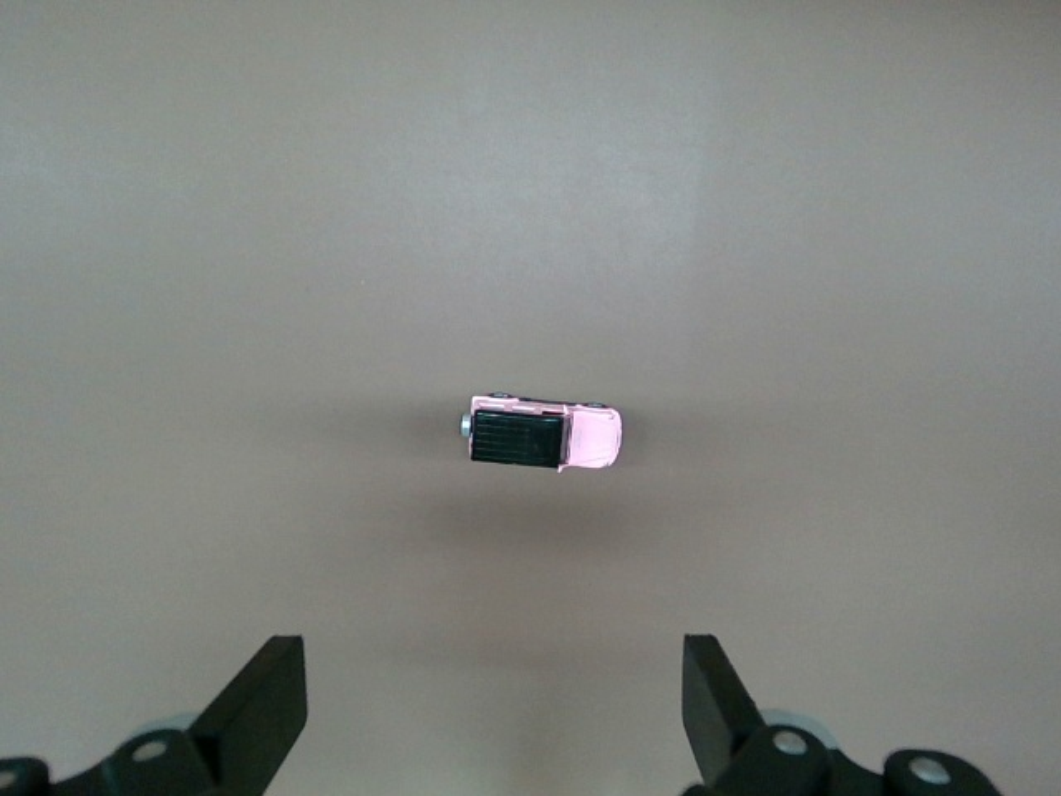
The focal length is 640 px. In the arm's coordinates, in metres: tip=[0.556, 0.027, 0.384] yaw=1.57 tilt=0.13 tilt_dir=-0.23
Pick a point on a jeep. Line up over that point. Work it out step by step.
Jeep: pixel (544, 436)
Spot straight below the gripper: (537, 380)
Offset right in the picture ~ 0.007 m
Offset up in the picture ~ -0.025 m
Picture right, in the arm's axes = (cos(yaw), sin(yaw)) = (cos(1.57), sin(1.57)) = (0.001, 1.000)
Picture up, in the arm's axes = (-sin(yaw), cos(yaw)) = (-1.000, 0.001)
Move = offset right * picture right + offset up * picture up = 0.007 * (0.001, 1.000) + (-0.025) * (-1.000, 0.001) = (0.025, 0.007) m
Goal = tip + move = (0.556, 0.027) + (0.025, 0.007) = (0.581, 0.034) m
Distance to move = sqrt(0.025**2 + 0.007**2) = 0.026 m
Lined up already (within 0.02 m)? 0.026 >= 0.02, so no
